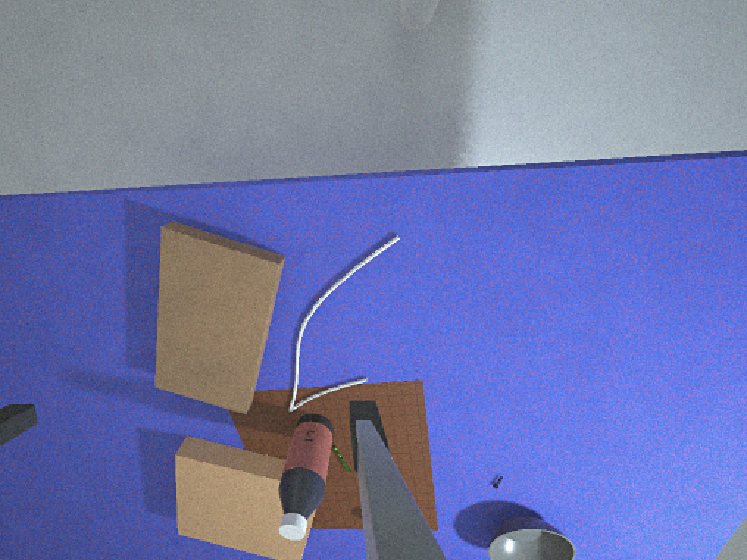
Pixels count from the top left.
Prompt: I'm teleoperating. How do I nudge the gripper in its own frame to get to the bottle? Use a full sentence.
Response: Relative to the jaws and in their own frame, the bottle is 1.2 cm to the right, 22.8 cm down and 28.5 cm forward.

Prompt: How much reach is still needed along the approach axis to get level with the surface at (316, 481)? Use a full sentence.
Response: The surface at (316, 481) lies ahead of the gripper tips, along the gripper axis, by 28.3 cm.

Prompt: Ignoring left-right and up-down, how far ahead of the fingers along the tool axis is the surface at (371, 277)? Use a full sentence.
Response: In the pointing direction, the distance still to close between the jaws and the surface at (371, 277) is 29.8 cm.

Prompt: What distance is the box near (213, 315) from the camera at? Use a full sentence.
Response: The camera is separated from the box near (213, 315) by 42.3 cm.

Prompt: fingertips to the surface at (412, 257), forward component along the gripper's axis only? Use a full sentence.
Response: The fingertips would draw level with the surface at (412, 257) after a forward move of 28.4 cm.

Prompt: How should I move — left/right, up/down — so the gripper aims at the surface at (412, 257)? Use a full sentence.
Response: Centering the claw on the surface at (412, 257) means moving it 13.5 cm to the right and 3.8 cm up.

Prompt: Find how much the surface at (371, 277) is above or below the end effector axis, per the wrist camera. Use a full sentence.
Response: To line the gripper up with the surface at (371, 277) in its own frame, it must move 1.5 cm up.

